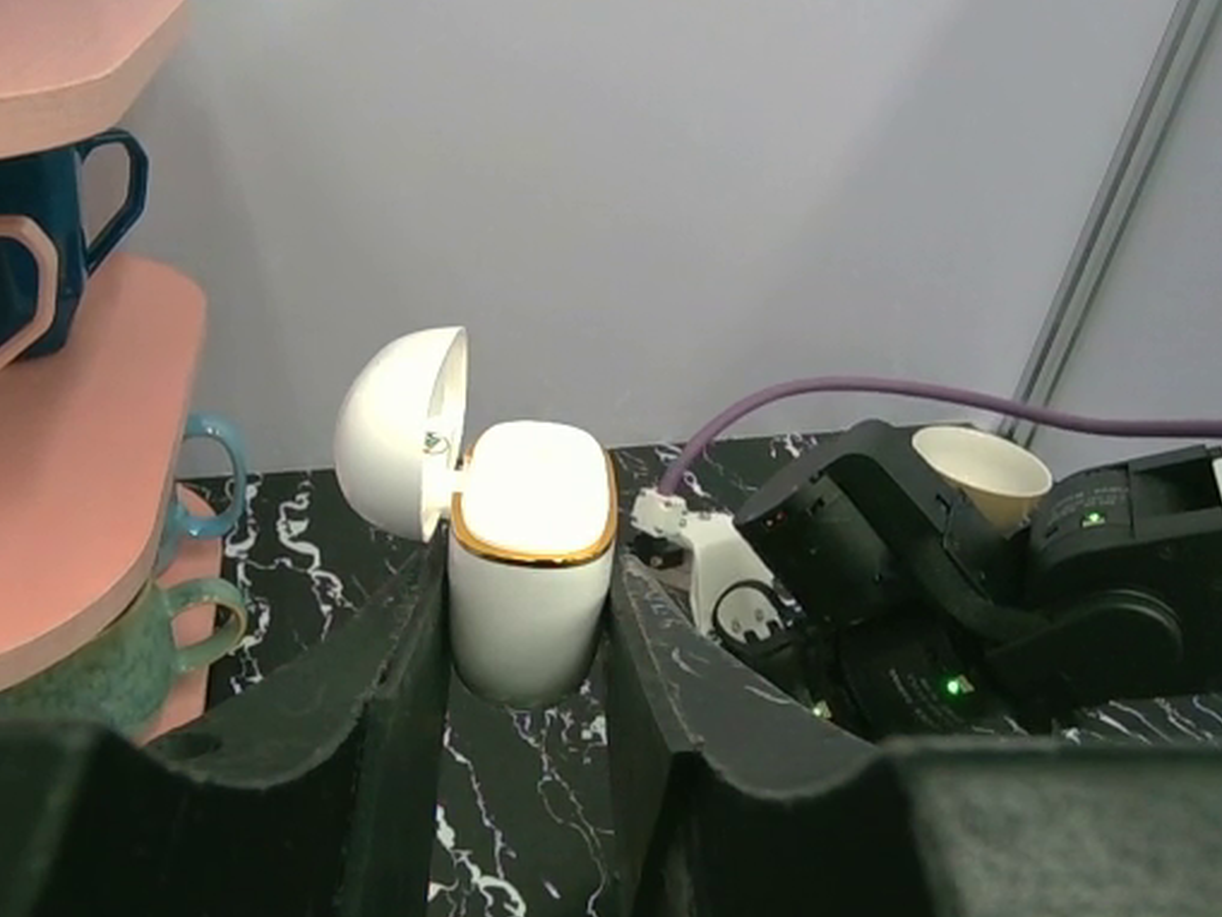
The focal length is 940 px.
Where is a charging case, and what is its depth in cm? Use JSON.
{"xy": [529, 498], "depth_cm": 12.5}
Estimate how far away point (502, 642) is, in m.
0.122
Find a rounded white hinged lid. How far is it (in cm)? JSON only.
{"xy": [402, 409], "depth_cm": 12.0}
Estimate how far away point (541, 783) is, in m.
0.517
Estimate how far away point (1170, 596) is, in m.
0.288
